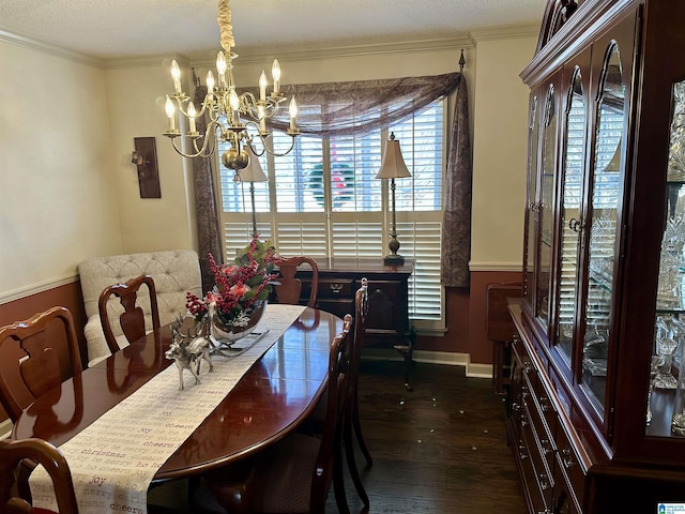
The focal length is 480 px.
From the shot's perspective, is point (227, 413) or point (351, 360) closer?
point (227, 413)

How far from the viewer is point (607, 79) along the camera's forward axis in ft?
4.32

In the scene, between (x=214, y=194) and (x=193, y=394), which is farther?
(x=214, y=194)

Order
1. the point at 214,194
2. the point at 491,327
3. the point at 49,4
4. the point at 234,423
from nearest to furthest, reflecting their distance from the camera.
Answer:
the point at 234,423 < the point at 49,4 < the point at 491,327 < the point at 214,194

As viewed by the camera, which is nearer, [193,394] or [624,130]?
[624,130]

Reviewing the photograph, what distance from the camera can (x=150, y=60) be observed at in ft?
11.8

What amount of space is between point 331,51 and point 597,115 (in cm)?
253

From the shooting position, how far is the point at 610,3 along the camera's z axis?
47.7 inches

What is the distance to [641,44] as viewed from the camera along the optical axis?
42.4 inches

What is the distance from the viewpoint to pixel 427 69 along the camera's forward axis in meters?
3.44

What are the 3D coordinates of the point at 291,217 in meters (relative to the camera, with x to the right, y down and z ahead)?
(-0.41, -0.32, 3.84)

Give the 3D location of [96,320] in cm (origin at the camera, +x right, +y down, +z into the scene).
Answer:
(-162, 42, 314)

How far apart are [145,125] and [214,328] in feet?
7.60

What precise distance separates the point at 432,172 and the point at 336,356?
2300 mm

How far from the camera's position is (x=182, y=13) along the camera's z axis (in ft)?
8.77

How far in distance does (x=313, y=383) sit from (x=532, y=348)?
0.98 m

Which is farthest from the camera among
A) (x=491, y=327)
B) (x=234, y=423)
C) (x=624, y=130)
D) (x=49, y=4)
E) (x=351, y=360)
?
(x=491, y=327)

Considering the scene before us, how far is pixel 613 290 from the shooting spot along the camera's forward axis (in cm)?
119

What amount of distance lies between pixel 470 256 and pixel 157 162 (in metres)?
2.52

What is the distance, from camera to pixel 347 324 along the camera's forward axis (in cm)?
179

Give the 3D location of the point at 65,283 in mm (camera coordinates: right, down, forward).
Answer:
(-1956, 185, 3361)

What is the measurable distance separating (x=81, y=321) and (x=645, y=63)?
12.2ft

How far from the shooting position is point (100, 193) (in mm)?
3707
